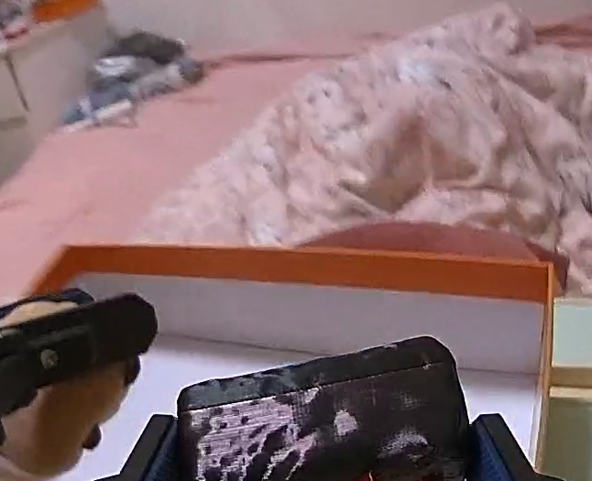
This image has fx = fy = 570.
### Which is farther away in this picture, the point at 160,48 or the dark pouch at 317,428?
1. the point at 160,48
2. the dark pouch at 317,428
1

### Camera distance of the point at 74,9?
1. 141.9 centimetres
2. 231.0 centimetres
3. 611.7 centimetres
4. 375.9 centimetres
1

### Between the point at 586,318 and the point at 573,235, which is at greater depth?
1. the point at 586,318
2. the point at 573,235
2

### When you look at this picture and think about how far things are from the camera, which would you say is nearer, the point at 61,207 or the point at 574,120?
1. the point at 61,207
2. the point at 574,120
2

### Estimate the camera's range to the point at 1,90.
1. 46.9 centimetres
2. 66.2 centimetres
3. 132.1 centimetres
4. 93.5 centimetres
3

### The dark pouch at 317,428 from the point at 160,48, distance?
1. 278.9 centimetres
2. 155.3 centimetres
2

